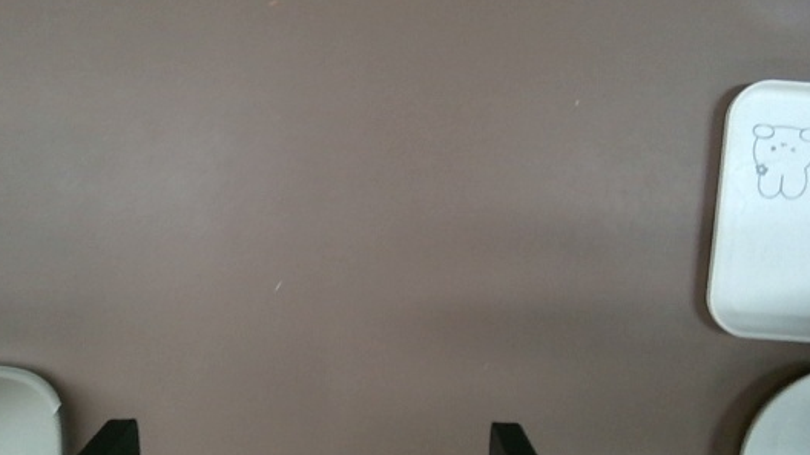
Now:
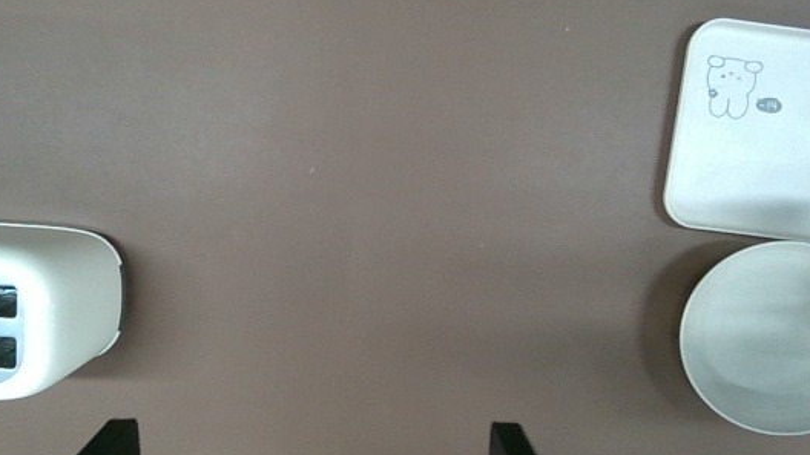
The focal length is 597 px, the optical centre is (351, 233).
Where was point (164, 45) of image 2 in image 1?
[97, 149]
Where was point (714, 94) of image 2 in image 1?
[763, 170]
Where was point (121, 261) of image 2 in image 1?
[58, 404]
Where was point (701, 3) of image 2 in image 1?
[741, 63]
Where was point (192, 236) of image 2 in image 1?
[140, 371]
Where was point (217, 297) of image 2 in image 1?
[172, 442]
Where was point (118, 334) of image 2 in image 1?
out of view
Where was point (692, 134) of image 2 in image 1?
[739, 221]
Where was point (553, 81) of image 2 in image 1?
[563, 167]
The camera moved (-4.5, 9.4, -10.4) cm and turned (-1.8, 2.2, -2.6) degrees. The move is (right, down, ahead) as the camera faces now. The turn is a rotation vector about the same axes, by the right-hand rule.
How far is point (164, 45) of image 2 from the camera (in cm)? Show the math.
Match in image 1: (97, 149)
Lens distortion: small
Corrected for the turn = (97, 149) rotated by (1.8, -2.2, 2.6) degrees = (73, 116)
Shift in x = 73 - 164 = -91 px
Pixels from centre = 73 - 351 = -278 px
Depth = (focal length * move right - pixels from centre * move ahead) / shift = (597 * (-4.5) - (-278) * (-10.4)) / (-91) = (-2686.5 - 2891.2) / (-91) = -5577.7 / (-91) = 61.3 cm
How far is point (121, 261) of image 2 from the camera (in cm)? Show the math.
Match in image 1: (58, 404)
Lens distortion: small
Corrected for the turn = (58, 404) rotated by (1.8, -2.2, 2.6) degrees = (24, 373)
Shift in y = 373 - 261 = 112 px
Pixels from centre = 373 - 233 = 140 px
Depth = (focal length * move down - pixels from centre * move ahead) / shift = (597 * 9.4 - 140 * (-10.4)) / 112 = (5611.8 - (-1456)) / 112 = 7067.8 / 112 = 63.1 cm
